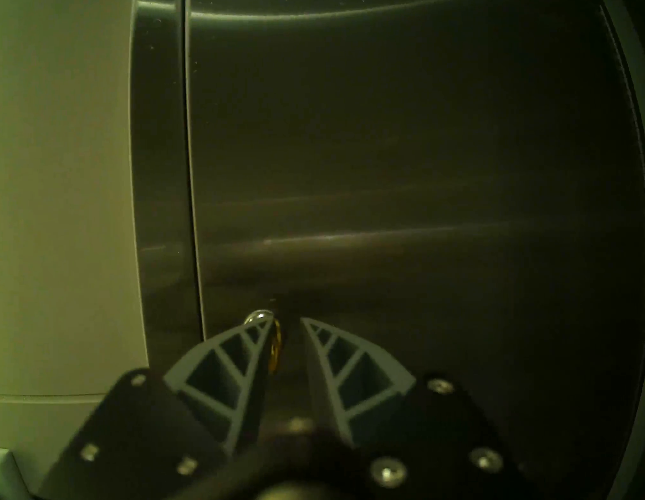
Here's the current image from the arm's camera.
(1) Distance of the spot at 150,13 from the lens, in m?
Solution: The estimated depth of the spot at 150,13 from the camera is 0.121 m.
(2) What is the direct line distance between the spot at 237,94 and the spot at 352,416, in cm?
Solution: The estimated distance from the spot at 352,416 to the spot at 237,94 is 13.6 cm.
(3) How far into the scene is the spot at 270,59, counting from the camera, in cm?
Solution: Measured from the camera, the spot at 270,59 is 13.9 cm away.
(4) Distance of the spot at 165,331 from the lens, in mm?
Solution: Measured from the camera, the spot at 165,331 is 128 mm away.
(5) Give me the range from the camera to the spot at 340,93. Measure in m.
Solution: The spot at 340,93 sits 0.150 m from the camera.
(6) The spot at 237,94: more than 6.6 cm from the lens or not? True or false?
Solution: True
